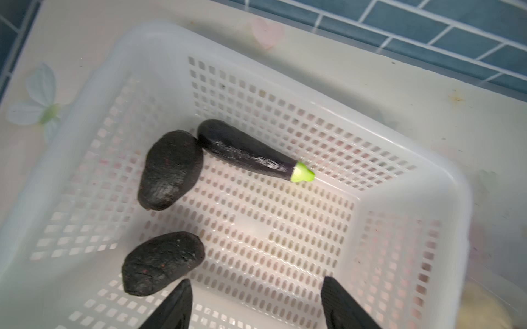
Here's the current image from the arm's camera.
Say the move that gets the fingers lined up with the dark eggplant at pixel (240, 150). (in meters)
0.016 left; 0.018 up
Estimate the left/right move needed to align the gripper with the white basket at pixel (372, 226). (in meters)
0.152 right
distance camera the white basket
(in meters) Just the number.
0.237
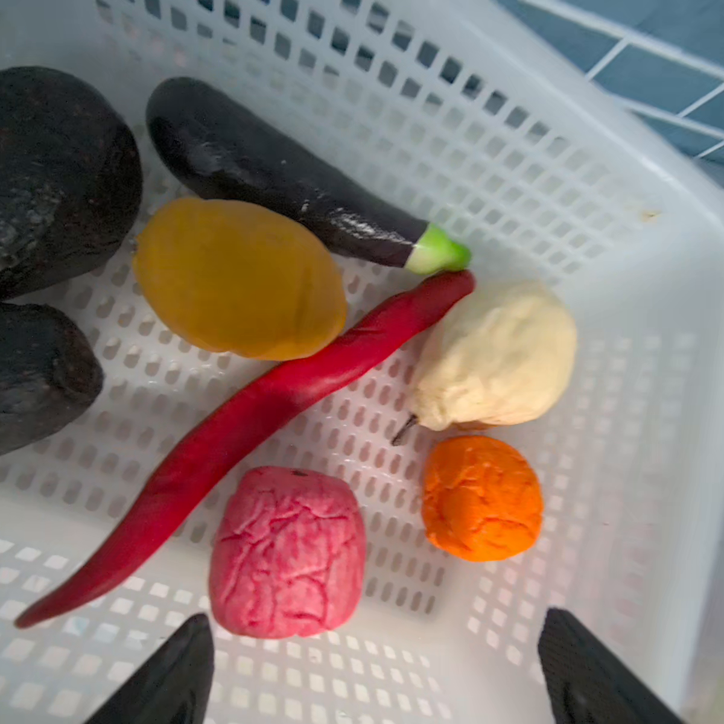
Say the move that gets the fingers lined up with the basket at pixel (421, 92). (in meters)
0.021 right; 0.117 up
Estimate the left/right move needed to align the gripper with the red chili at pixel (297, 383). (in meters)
0.036 left
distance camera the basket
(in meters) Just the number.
0.169
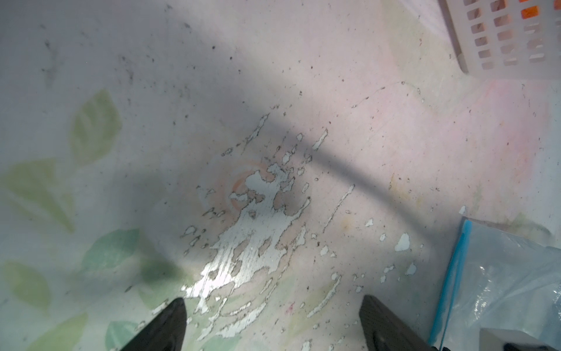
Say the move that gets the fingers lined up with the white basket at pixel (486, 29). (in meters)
0.177 right; 0.126 up
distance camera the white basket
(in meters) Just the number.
0.162
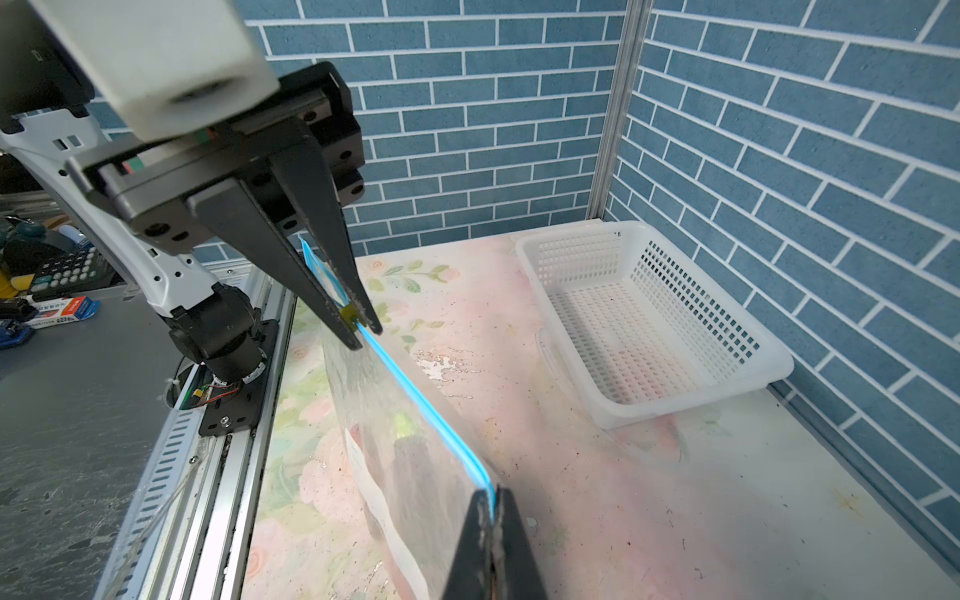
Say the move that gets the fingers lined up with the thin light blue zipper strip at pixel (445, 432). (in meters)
0.011 left; 0.020 up
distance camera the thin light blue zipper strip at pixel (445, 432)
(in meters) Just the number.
0.091
